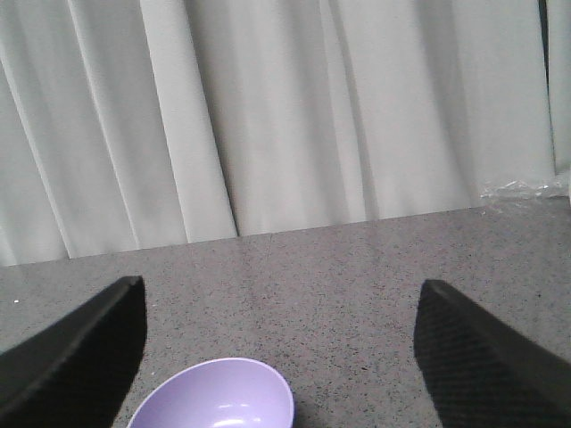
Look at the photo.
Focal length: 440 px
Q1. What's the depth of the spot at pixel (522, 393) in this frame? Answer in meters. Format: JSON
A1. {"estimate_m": 0.075}

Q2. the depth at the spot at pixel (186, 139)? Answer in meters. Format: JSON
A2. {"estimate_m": 0.746}

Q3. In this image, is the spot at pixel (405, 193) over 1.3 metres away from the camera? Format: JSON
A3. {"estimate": false}

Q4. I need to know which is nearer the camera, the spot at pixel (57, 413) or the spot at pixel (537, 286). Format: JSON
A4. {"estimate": "spot at pixel (57, 413)"}

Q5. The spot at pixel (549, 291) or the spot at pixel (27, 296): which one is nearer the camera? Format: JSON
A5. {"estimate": "spot at pixel (549, 291)"}

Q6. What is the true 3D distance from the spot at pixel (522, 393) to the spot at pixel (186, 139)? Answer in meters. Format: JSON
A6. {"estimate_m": 0.715}

